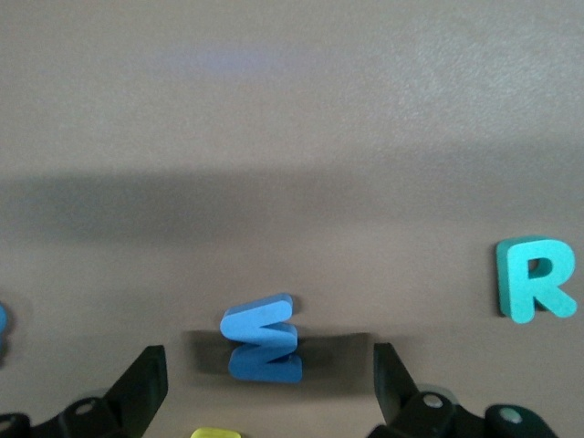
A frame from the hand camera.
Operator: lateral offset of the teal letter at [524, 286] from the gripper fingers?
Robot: right by 102 mm
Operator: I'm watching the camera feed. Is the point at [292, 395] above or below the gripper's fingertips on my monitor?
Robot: below
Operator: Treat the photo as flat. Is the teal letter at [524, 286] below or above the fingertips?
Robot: above
